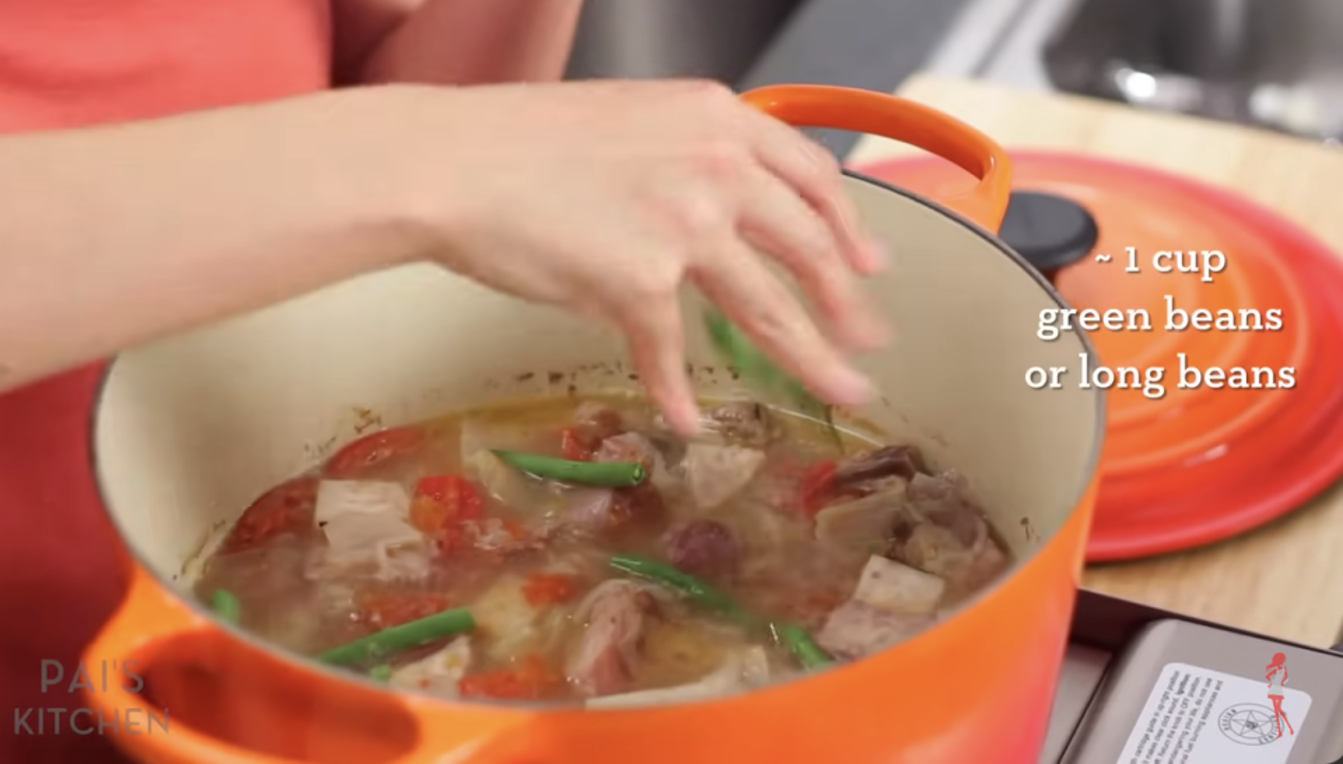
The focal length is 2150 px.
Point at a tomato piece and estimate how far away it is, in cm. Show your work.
Pixel: (512, 682)
Opposite edges: (458, 689), (558, 675)
Size in pixels = √((558 - 458)² + (689 - 675)²) = 101 px
Real size ≈ 2.7 cm
Depth = focal length × real size / size in pixels = 2150 × 2.7 / 101 = 57.5 cm
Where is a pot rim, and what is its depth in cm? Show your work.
Pixel: (550, 707)
Opposite edges: (116, 616), (1103, 399)
Size in pixels = √((1103 - 116)² + (616 - 399)²) = 1011 px
Real size ≈ 23.0 cm
Depth = focal length × real size / size in pixels = 2150 × 23.0 / 1011 = 48.9 cm
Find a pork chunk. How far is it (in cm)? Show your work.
Pixel: (610, 637)
Opposite edges: (591, 694), (630, 581)
Size in pixels = √((630 - 591)² + (694 - 581)²) = 120 px
Real size ≈ 3.2 cm
Depth = focal length × real size / size in pixels = 2150 × 3.2 / 120 = 57.3 cm
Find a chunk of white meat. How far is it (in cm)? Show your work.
Pixel: (704, 687)
Opposite edges: (588, 707), (768, 666)
Size in pixels = √((768 - 588)² + (707 - 666)²) = 185 px
Real size ≈ 4.9 cm
Depth = focal length × real size / size in pixels = 2150 × 4.9 / 185 = 56.9 cm
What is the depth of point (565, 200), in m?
0.503
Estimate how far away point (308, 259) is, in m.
0.496
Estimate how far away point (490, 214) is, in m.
0.498
